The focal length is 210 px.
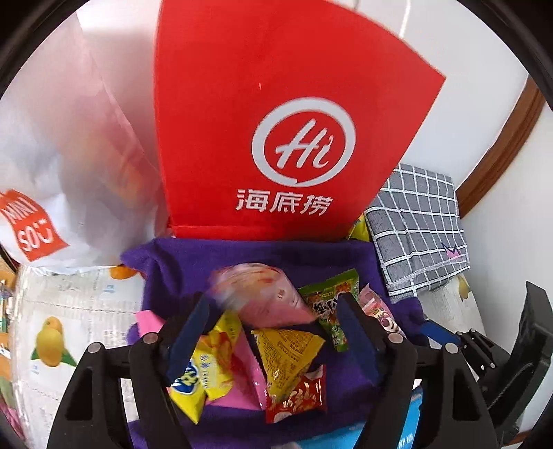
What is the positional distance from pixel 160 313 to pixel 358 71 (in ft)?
0.857

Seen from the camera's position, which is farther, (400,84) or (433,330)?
(433,330)

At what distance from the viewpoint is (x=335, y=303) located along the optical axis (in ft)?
0.676

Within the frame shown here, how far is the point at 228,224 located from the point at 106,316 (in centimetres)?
17.6

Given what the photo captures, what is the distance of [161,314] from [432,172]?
52.9 cm

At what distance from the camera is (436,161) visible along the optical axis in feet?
1.099

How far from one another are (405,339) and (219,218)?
0.615 ft

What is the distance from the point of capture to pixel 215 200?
7.36 inches

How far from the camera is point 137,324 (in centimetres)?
15.5

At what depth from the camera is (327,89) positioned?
112mm

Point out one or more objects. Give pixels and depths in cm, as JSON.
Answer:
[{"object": "purple cloth", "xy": [194, 263], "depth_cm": 22.1}, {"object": "red bag", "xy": [277, 114], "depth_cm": 12.5}, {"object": "yellow triangular packet", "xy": [287, 349], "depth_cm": 14.6}]

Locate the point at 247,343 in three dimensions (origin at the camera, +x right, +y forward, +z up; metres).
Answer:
(-0.023, 0.183, -0.098)

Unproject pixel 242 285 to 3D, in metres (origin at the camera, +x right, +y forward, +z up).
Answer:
(-0.029, 0.196, -0.043)

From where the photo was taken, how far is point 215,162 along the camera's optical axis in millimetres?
151

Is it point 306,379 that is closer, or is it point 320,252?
point 306,379

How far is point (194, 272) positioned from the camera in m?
0.222

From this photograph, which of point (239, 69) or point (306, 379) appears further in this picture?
point (306, 379)

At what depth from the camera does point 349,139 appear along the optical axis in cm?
15.0
